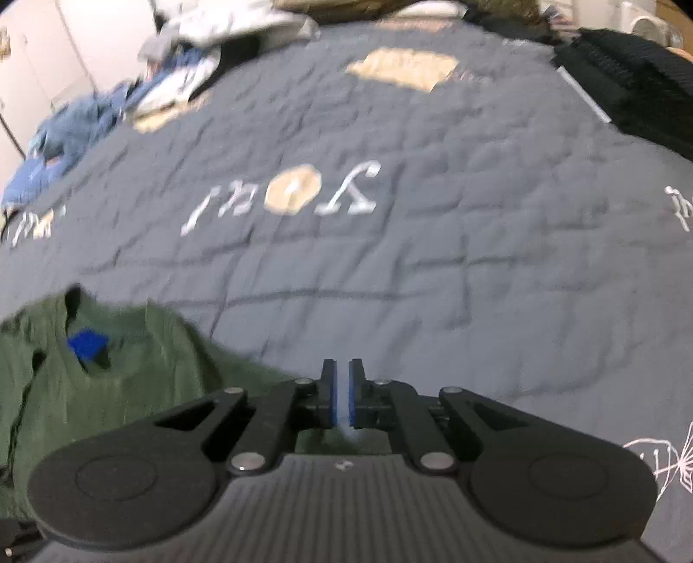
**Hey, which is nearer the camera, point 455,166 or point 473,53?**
Point 455,166

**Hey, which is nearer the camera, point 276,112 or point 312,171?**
Point 312,171

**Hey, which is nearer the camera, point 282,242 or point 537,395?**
Point 537,395

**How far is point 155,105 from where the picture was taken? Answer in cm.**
Around 59.8 centimeters

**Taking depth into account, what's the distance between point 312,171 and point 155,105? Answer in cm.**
Around 62.0 centimeters

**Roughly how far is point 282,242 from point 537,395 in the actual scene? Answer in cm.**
Around 22.5 centimeters

